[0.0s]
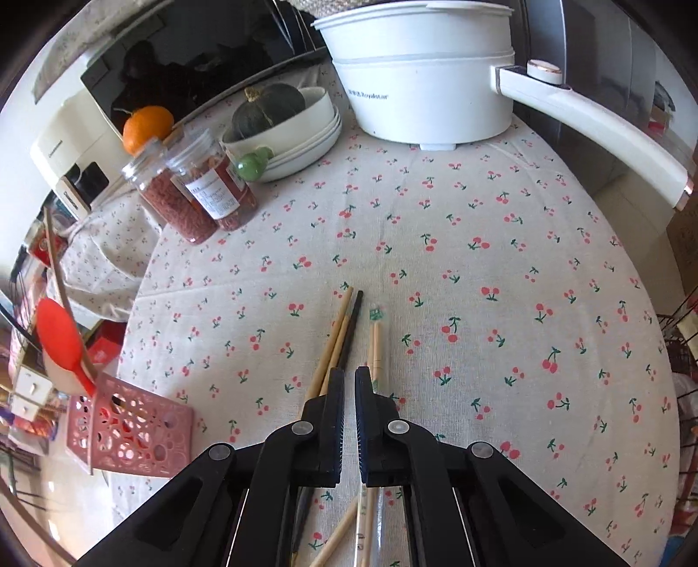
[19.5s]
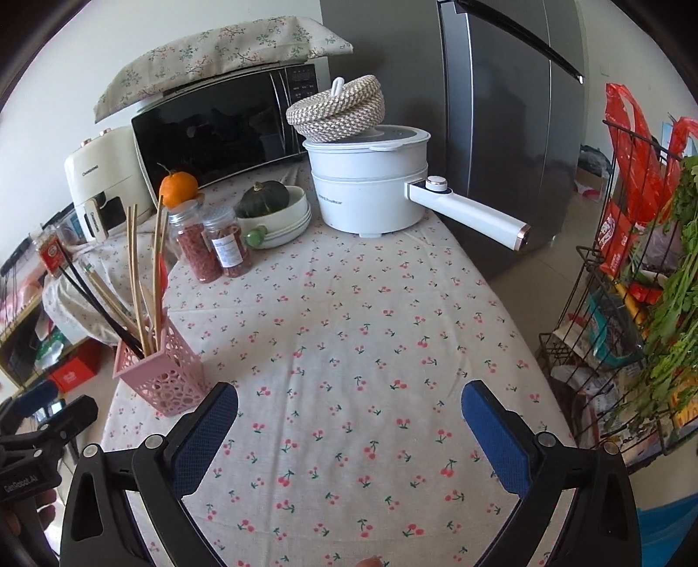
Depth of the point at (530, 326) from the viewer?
around 67.1 centimetres

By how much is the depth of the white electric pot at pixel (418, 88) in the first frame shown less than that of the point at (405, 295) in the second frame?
18.5 centimetres

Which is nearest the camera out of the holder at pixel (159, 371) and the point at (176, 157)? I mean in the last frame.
the holder at pixel (159, 371)

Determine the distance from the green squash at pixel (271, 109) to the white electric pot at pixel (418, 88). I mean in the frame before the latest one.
around 17.0 centimetres

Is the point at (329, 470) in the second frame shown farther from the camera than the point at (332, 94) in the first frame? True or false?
false

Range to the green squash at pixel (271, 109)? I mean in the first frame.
around 24.4 centimetres

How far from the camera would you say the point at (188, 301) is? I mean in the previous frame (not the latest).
around 25.7 centimetres

